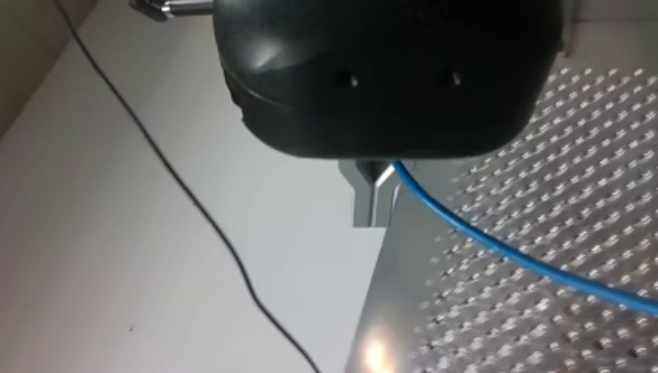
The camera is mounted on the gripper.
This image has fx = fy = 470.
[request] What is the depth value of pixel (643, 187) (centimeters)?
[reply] Its depth is about 36.6 cm.
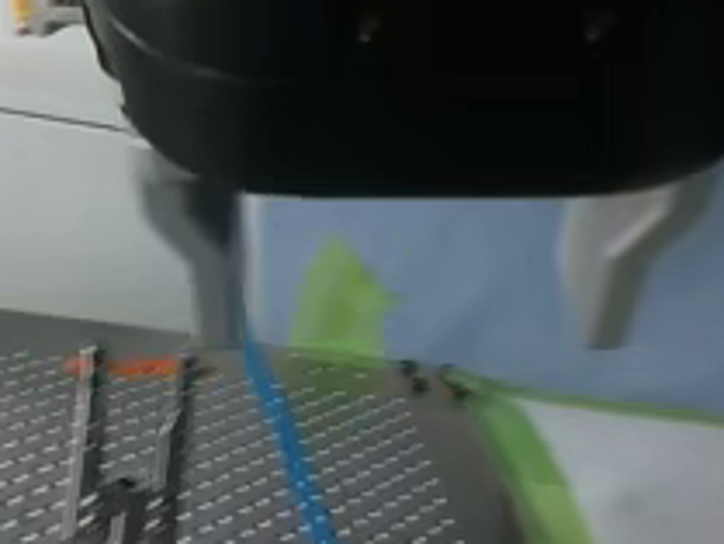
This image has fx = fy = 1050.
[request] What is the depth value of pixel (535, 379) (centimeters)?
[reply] Its depth is about 90.7 cm.
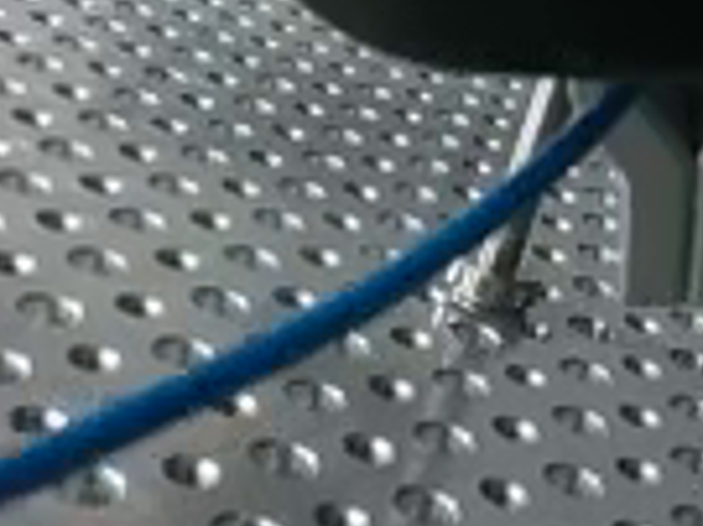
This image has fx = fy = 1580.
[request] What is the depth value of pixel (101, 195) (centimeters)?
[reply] Its depth is about 27.9 cm.
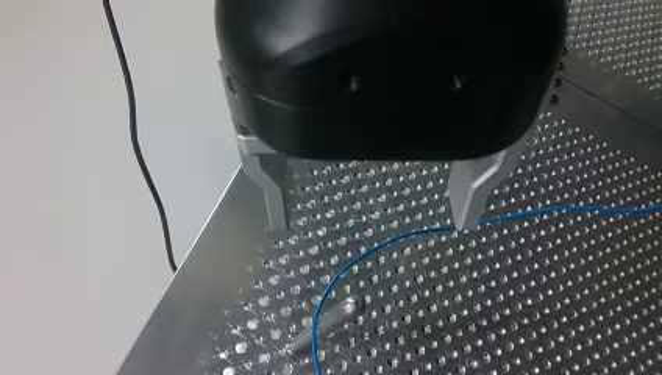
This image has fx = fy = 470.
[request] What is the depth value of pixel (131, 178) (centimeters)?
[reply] Its depth is about 109.0 cm.
